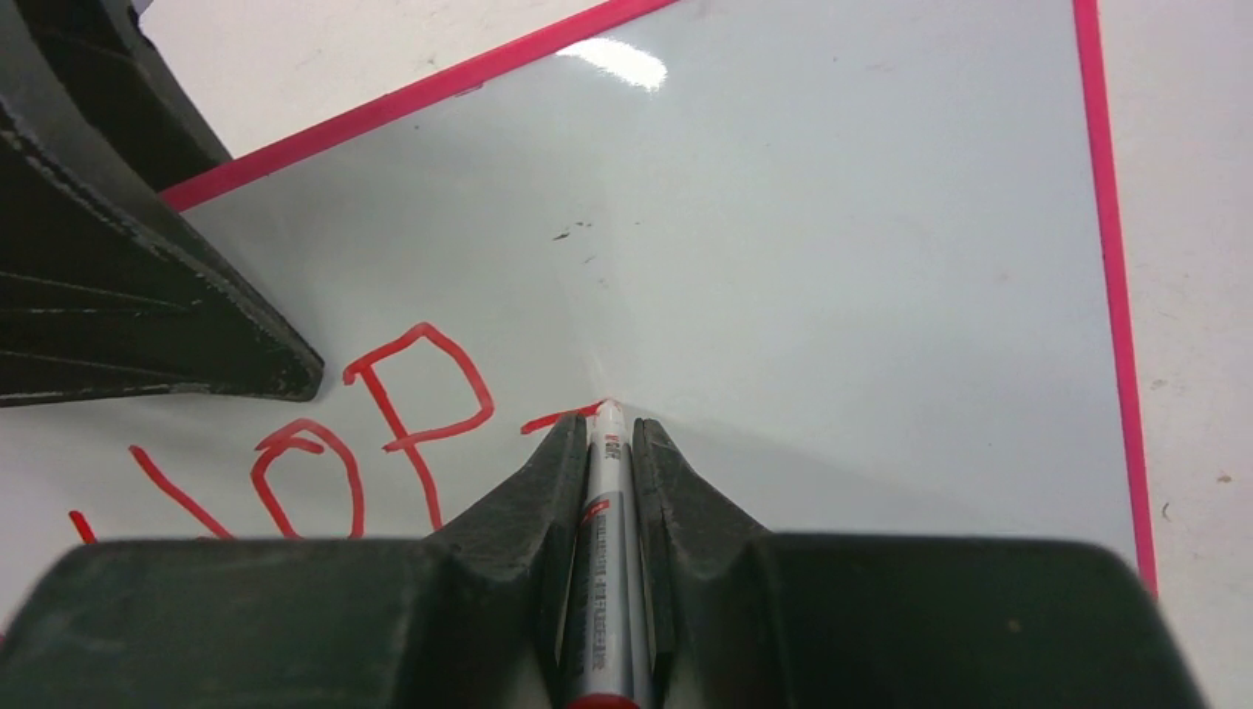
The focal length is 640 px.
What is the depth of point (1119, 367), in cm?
19.4
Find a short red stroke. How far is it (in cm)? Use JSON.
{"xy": [358, 368], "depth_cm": 16.9}
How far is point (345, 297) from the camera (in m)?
0.163
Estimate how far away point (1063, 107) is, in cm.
16.7
